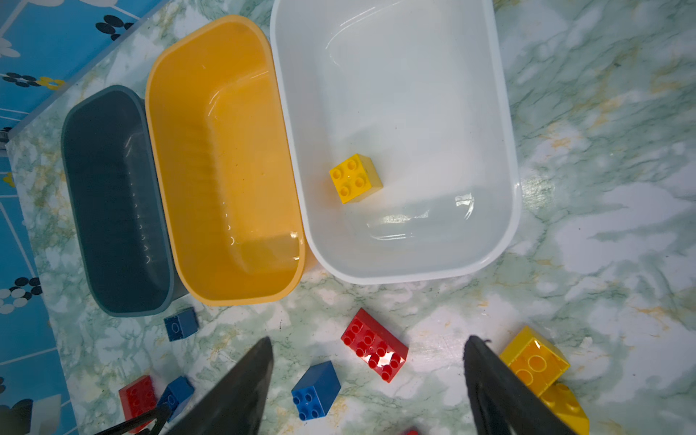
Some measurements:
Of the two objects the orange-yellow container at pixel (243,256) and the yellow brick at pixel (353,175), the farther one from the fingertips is the orange-yellow container.
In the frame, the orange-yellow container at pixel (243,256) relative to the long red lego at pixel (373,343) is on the left.
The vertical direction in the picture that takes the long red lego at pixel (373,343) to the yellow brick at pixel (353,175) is up.
